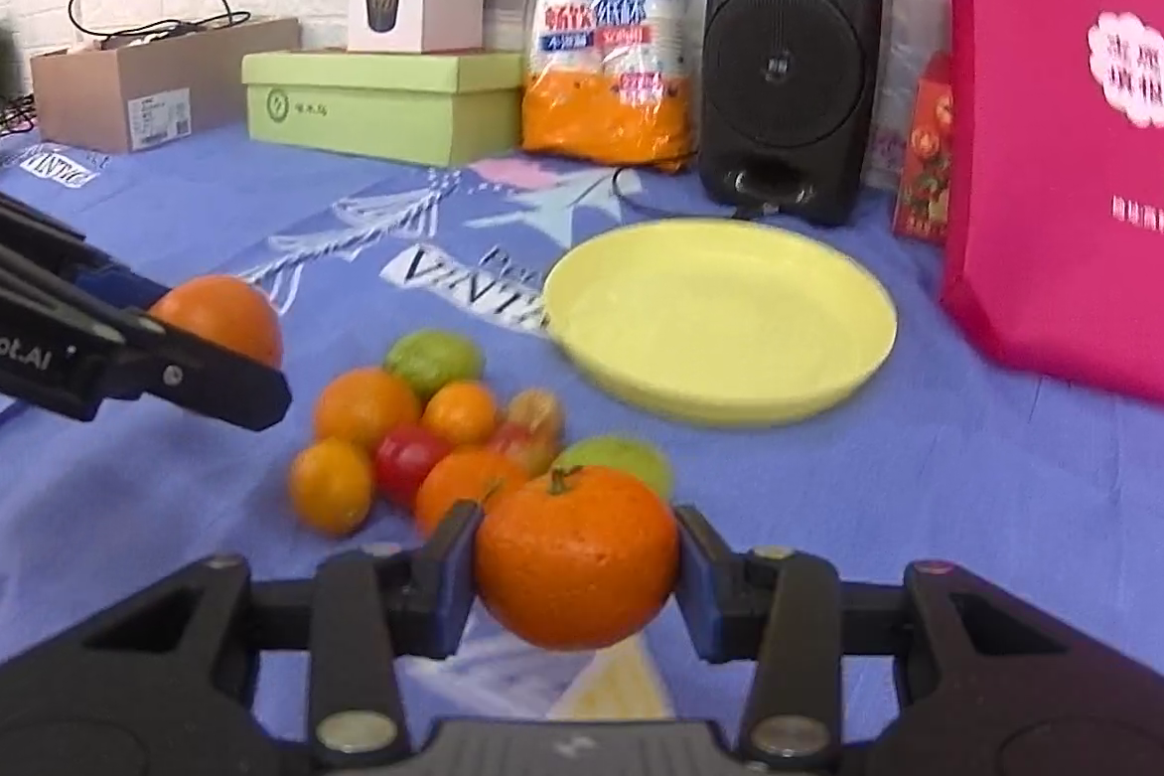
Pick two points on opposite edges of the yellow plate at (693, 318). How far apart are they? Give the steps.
Real span: about 17.8 cm
Edge pixels: (547, 315), (895, 329)
Span in the image = sqrt((895 - 547)^2 + (329 - 315)^2) = 348 px
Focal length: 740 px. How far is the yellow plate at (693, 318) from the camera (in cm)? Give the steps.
Distance from the camera = focal length * real span / span in the image = 740 * 17.8 / 348 = 37.9 cm
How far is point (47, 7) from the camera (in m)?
1.096
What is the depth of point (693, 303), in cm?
40.5
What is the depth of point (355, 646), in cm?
7.1
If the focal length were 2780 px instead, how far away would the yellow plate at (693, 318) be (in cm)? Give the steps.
Distance from the camera = focal length * real span / span in the image = 2780 * 17.8 / 348 = 142.2 cm
